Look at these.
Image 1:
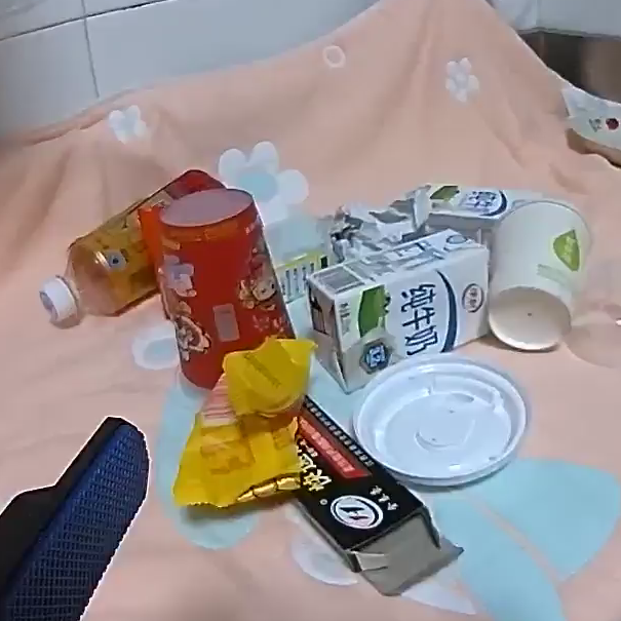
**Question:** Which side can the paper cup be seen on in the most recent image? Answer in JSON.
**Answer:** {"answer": "right"}

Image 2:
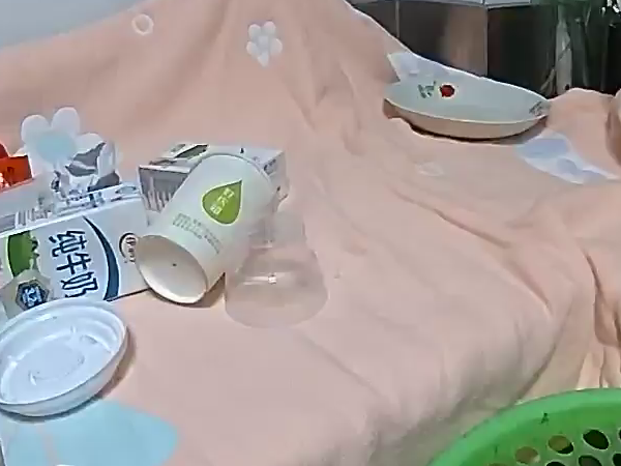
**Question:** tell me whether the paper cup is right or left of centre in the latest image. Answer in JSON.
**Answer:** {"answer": "left"}

